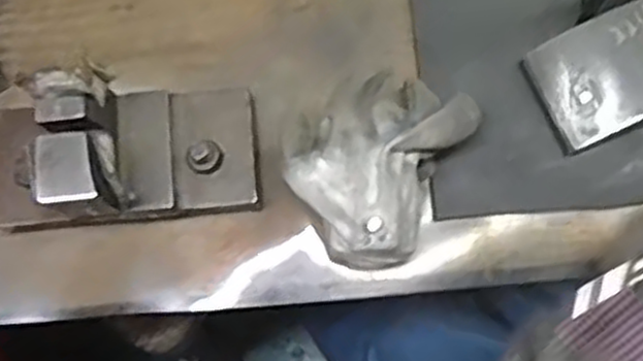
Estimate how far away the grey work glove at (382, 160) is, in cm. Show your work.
Endpoints: (422, 82), (330, 259)
True size: about 10.0 cm
Size in the image = sqrt((422 - 330)^2 + (259 - 82)^2) = 199 px
Focal length: about 790 px
Distance from the camera = focal length * true size / size in the image = 790 * 10.0 / 199 = 39.7 cm
